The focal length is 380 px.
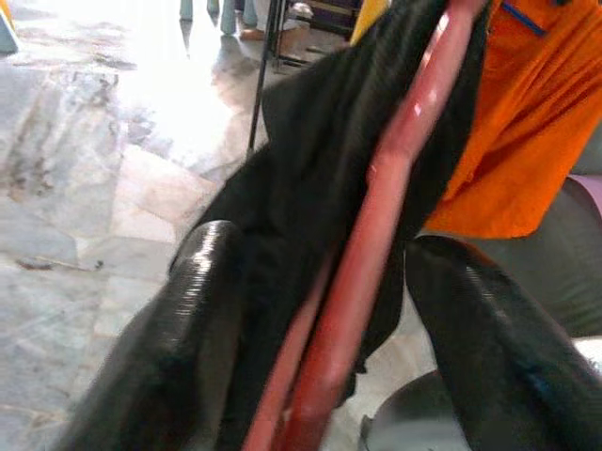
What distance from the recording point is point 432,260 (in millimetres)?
85

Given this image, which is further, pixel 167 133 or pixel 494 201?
pixel 167 133

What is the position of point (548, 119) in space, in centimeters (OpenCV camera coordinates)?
(38.7, -16.8, 61.2)

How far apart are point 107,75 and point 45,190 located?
0.672 meters

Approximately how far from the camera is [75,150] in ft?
3.833

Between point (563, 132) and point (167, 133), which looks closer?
point (563, 132)

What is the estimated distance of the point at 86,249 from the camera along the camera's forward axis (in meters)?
0.943

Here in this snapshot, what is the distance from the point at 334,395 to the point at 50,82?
169.5 centimetres

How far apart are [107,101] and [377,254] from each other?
61.03 inches

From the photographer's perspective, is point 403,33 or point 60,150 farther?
point 60,150

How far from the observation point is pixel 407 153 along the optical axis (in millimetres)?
104

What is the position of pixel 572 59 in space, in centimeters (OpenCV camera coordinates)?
(39.6, -24.7, 57.1)

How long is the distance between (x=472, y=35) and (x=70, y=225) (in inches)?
42.70

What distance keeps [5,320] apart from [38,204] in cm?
33.6

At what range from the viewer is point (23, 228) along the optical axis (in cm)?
94.6

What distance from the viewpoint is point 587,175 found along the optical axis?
2.596 ft

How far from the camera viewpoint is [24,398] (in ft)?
2.330

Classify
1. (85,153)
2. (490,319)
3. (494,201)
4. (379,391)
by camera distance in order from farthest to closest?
(85,153)
(379,391)
(494,201)
(490,319)

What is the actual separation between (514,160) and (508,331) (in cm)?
68.9

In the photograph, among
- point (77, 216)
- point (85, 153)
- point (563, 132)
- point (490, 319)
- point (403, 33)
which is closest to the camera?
point (490, 319)

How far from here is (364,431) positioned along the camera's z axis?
0.532m

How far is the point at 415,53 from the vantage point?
112mm

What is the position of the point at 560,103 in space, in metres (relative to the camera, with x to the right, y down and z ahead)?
(0.393, -0.188, 0.594)
